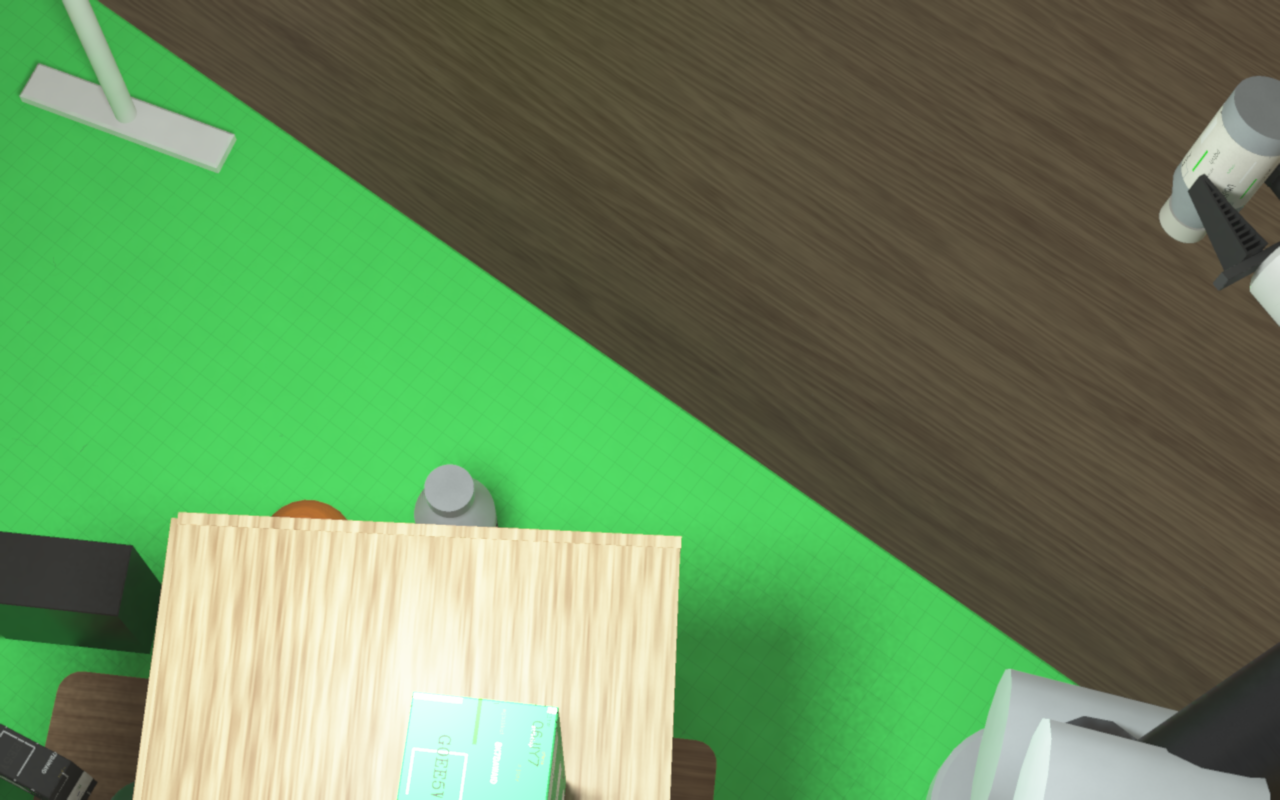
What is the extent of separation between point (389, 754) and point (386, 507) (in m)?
0.362

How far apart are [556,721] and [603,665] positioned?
183 mm

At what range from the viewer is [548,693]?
3.481 feet

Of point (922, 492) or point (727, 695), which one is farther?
point (922, 492)

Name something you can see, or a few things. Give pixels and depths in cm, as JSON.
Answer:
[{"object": "box", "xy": [77, 593], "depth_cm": 126.5}]

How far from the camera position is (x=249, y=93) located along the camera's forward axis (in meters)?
2.355

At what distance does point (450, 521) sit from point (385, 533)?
0.153 meters

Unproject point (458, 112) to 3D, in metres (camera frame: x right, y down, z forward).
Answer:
(-0.210, -0.333, 2.350)

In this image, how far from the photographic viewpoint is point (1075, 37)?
94.44 inches

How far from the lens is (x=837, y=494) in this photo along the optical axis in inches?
86.10

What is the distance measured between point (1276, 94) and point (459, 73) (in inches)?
54.68

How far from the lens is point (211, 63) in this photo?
2.369 m

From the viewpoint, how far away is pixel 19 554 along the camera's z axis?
127.4cm

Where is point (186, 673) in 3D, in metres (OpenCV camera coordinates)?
(-0.237, 0.143, 1.062)

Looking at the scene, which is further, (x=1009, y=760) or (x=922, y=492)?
(x=922, y=492)

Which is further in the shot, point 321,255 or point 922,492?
point 922,492

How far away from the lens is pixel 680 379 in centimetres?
223.3

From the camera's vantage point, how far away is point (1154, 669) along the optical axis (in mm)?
2122
